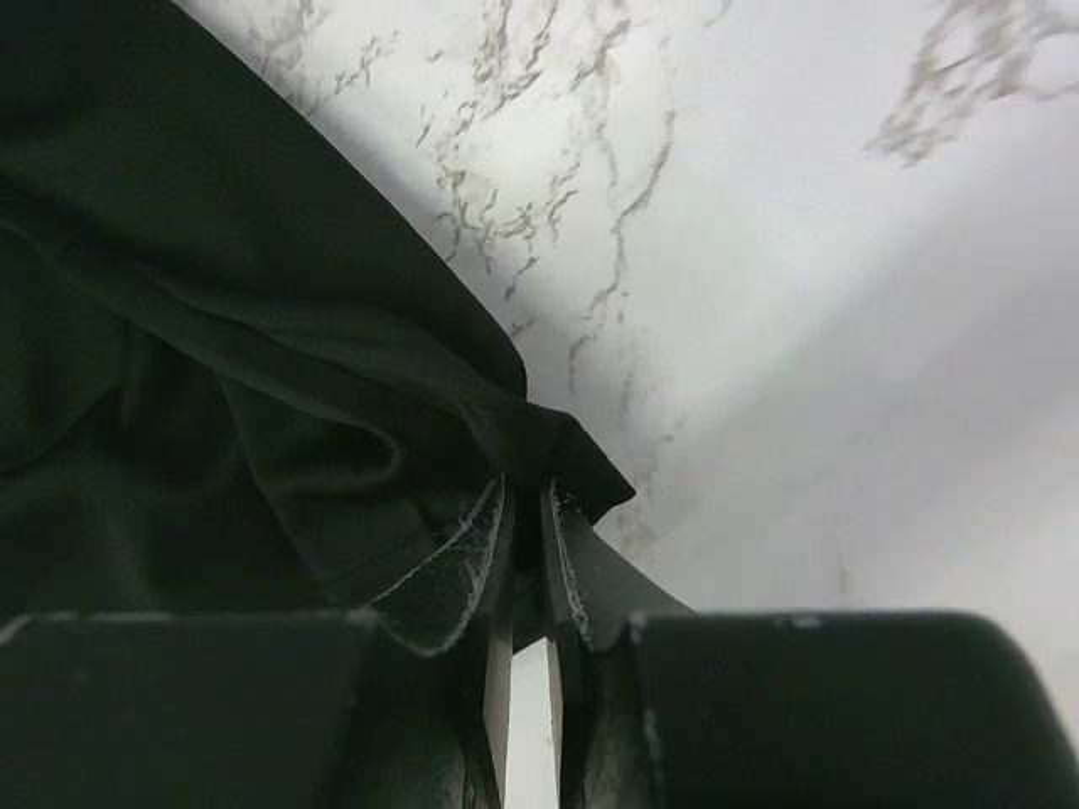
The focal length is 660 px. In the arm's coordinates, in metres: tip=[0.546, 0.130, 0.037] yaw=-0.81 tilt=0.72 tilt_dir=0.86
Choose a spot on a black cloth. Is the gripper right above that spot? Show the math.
Black cloth: pixel (260, 400)
Where the gripper would land: (530, 489)
Gap right in the picture ~ -0.069 m
Gap up in the picture ~ 0.020 m
Picture right, in the arm's axes = (cos(yaw), sin(yaw)) = (cos(-0.81), sin(-0.81)) = (0.689, -0.724)
Picture up, in the arm's axes = (-sin(yaw), cos(yaw)) = (0.724, 0.689)
Move = gap right * picture right + gap up * picture up = -0.069 * (0.689, -0.724) + 0.020 * (0.724, 0.689) = (-0.033, 0.064) m
Goal = tip + move = (0.546, 0.130) + (-0.033, 0.064) = (0.513, 0.194) m
Distance to move = sqrt((-0.033)**2 + 0.064**2) = 0.072 m
Lined up (within 0.02 m)? 0.072 >= 0.02, so no
